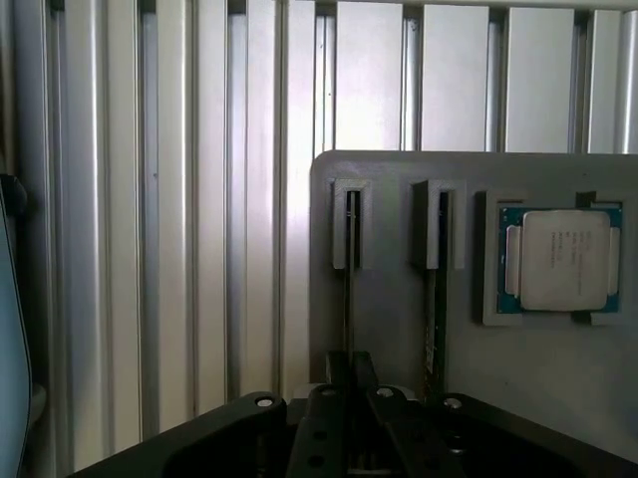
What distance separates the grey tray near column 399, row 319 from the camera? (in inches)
7.0 in

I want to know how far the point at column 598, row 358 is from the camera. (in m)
0.180 m

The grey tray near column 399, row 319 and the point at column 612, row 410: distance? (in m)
0.110 m

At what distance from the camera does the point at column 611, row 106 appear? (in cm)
18.1 cm

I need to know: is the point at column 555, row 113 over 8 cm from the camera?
yes

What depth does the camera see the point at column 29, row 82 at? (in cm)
17.3 cm

